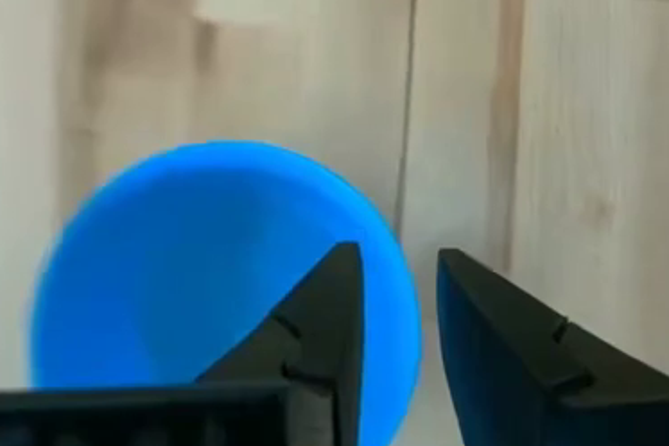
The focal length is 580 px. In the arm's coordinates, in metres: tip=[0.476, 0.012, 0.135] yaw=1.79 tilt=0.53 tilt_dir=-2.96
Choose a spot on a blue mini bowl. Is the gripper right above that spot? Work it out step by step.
Blue mini bowl: pixel (171, 273)
Going straight down, the gripper lands at: (382, 272)
Error right in the picture ≈ -0.078 m
Error up in the picture ≈ 0.000 m
Picture right, in the arm's axes = (cos(yaw), sin(yaw)) = (cos(1.79), sin(1.79)) = (-0.217, 0.976)
Picture up, in the arm's axes = (-sin(yaw), cos(yaw)) = (-0.976, -0.217)
Move = error right × picture right + error up × picture up = -0.078 × (-0.217, 0.976) + 0.000 × (-0.976, -0.217) = (0.017, -0.076) m
Target = tip + move = (0.476, 0.012) + (0.017, -0.076) = (0.493, -0.064) m
Length of the move = √(0.017² + (-0.076)²) = 0.078 m
Lined up (within 0.02 m)? 0.078 ≥ 0.02, so no
